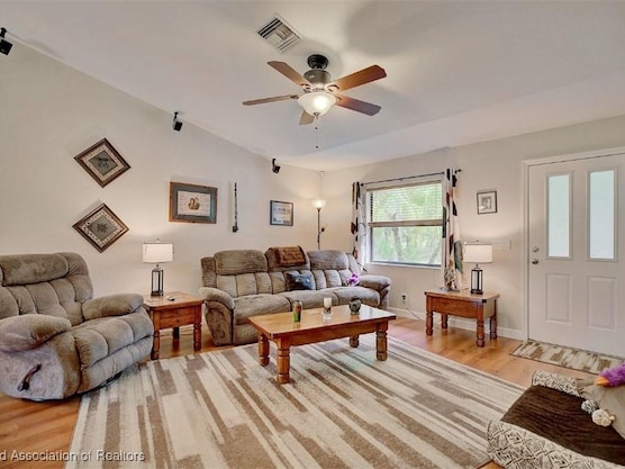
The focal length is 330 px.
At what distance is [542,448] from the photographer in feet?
4.50

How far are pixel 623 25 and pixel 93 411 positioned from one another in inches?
169

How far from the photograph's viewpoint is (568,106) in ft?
10.6

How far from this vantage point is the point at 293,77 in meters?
2.34

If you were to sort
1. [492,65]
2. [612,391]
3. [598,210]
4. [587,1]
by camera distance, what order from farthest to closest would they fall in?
1. [598,210]
2. [492,65]
3. [587,1]
4. [612,391]

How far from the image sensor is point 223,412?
2232 millimetres

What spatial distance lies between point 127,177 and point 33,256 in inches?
53.4

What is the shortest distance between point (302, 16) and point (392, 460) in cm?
280

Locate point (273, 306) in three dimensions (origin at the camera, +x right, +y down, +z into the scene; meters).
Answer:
(-0.45, 0.83, 3.83)

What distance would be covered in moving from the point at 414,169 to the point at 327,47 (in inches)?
109

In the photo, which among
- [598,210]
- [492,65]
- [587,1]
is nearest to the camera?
[587,1]

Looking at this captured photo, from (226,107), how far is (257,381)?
291 cm

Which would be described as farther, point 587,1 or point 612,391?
point 587,1

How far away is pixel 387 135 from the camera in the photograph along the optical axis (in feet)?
13.6

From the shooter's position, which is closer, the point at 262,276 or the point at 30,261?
the point at 30,261

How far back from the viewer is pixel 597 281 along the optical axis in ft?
11.5

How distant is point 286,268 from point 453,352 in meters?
2.35

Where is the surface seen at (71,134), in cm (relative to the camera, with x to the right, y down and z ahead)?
(-251, -104, 341)

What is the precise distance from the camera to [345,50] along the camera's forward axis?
262 cm

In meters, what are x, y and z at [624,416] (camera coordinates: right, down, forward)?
(1.38, 0.81, 1.50)

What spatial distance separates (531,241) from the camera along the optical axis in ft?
12.9

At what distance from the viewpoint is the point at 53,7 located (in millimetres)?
2568

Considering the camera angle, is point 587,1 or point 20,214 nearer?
point 587,1
